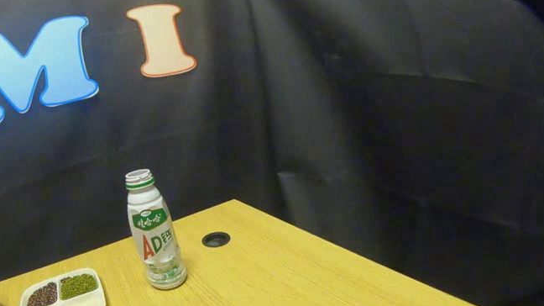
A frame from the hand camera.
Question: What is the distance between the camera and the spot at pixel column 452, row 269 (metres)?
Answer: It's about 0.486 meters away.

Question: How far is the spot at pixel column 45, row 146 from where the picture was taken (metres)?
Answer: 0.478 meters or so.

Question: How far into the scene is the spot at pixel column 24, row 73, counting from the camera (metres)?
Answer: About 0.430 meters from the camera.

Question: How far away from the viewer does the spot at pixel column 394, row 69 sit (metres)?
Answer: 0.538 meters from the camera.

